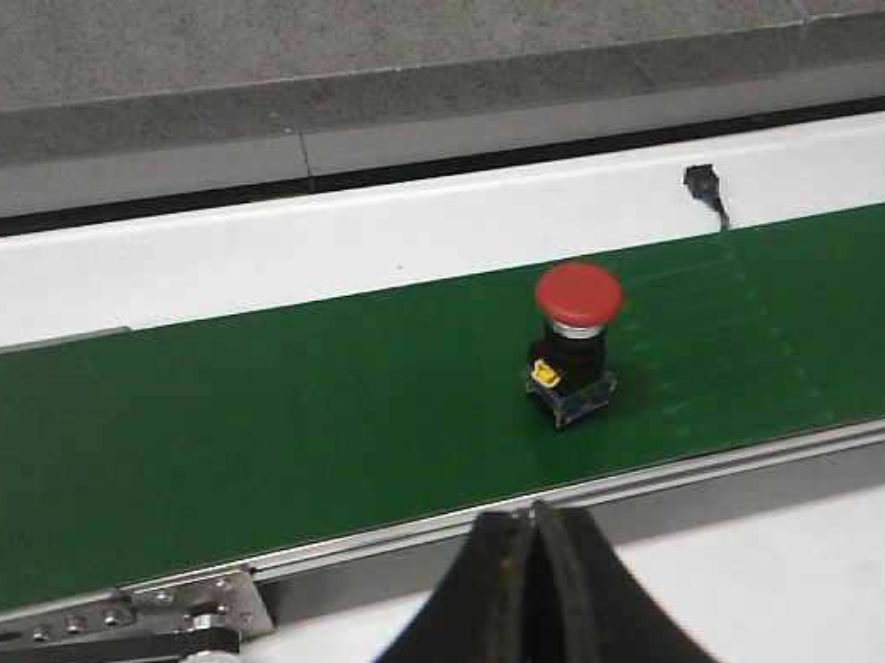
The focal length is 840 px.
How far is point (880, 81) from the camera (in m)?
0.682
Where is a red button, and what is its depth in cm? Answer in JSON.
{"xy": [578, 294], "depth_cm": 34.8}
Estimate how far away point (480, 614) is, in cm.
8.3
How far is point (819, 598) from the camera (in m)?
0.425
